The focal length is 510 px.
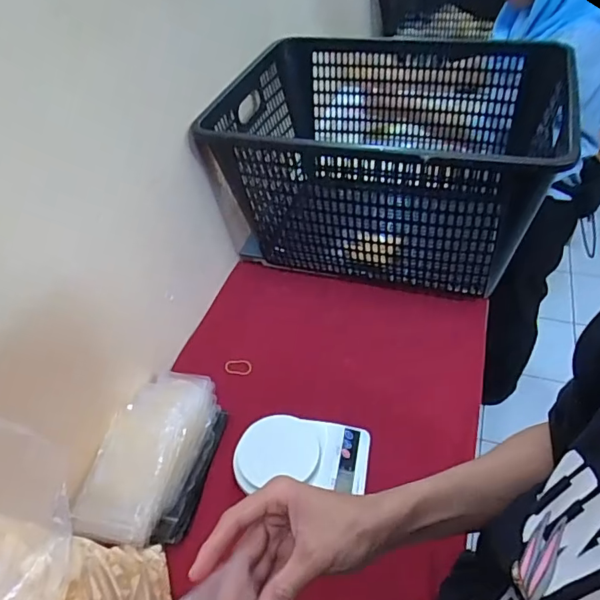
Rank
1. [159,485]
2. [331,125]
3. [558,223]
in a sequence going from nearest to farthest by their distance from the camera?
[159,485], [331,125], [558,223]

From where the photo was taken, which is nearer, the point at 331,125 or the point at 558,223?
the point at 331,125

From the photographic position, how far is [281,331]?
88.4cm

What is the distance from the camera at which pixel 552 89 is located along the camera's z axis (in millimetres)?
956

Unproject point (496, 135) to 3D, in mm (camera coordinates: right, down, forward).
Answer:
(393, -329, 1013)

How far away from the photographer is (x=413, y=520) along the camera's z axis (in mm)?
411

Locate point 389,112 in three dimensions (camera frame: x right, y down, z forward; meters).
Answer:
(0.190, -0.398, 1.072)

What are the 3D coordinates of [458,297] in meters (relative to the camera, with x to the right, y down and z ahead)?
(0.283, -0.004, 0.904)

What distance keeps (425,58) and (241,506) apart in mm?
909

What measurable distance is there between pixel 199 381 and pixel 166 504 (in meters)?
0.18

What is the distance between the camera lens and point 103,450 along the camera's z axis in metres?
0.69

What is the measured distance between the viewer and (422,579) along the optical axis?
597mm

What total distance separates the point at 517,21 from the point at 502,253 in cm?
60.4

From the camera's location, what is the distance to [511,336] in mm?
1461

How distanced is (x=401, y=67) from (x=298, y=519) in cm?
89.8

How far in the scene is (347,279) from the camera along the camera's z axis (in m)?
0.95

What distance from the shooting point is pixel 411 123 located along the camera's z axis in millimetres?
1068

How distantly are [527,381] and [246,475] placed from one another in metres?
1.45

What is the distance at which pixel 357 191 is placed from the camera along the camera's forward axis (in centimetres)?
77.9

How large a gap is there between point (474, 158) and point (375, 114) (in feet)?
1.61

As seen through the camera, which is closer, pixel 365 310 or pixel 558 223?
pixel 365 310

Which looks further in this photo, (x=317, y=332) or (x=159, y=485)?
(x=317, y=332)

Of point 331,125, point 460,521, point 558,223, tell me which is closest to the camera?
point 460,521
